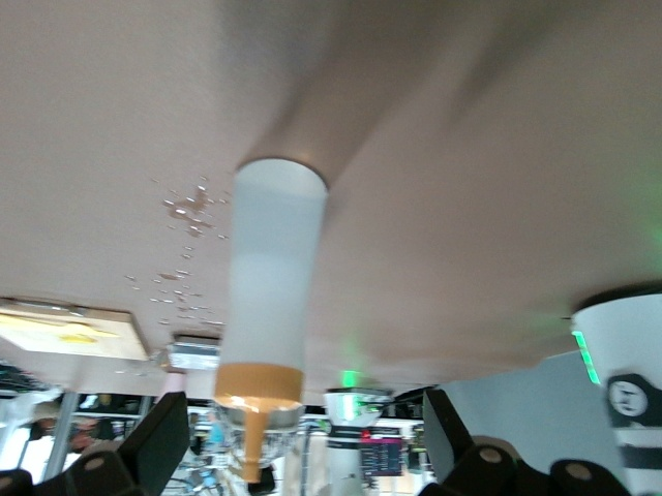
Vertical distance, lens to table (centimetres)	18
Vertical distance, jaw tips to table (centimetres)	16
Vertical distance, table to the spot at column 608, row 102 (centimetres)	0
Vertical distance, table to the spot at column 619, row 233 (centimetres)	0
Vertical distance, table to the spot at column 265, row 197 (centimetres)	3
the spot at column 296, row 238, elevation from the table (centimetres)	6
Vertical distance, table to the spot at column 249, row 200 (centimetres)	3
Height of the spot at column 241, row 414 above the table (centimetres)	16
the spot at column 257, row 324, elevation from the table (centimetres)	11
